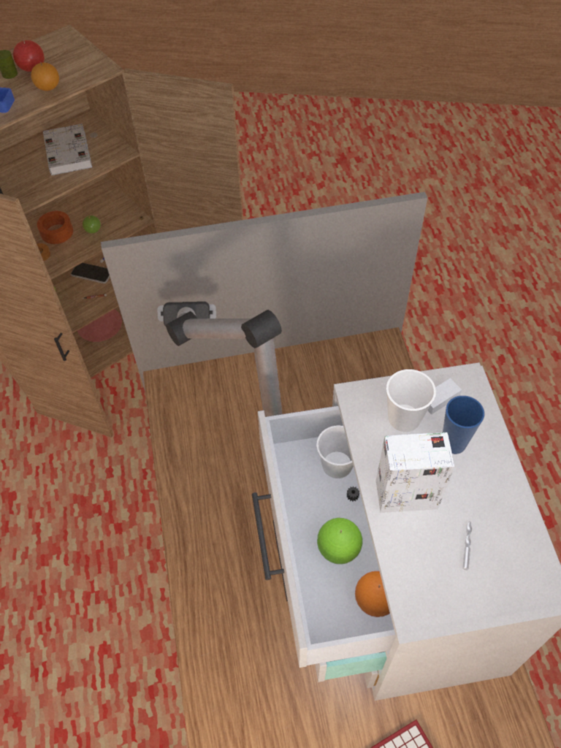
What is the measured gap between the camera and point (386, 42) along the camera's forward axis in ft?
11.945

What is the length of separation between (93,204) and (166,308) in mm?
1130

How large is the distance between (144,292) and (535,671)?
5.412 feet

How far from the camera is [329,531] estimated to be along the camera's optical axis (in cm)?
134.3

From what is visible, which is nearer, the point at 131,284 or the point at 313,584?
the point at 313,584

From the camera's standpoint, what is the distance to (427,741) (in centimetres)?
147.3

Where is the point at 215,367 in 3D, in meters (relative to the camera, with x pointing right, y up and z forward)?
(-0.176, 0.017, 2.006)

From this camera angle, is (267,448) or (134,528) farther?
(134,528)

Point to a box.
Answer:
(413, 472)

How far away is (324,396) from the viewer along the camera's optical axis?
194.9cm

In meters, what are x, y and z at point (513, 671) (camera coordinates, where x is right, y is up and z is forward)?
(0.475, -0.608, 1.523)

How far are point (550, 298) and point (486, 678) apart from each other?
1.972m

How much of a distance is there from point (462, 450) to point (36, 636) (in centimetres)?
166.1

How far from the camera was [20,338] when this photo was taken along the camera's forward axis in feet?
7.837

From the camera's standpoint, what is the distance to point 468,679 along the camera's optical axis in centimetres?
151.3

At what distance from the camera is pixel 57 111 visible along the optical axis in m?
2.408

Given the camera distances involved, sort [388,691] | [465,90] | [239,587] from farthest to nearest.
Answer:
[465,90]
[239,587]
[388,691]

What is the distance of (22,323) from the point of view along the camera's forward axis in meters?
2.300
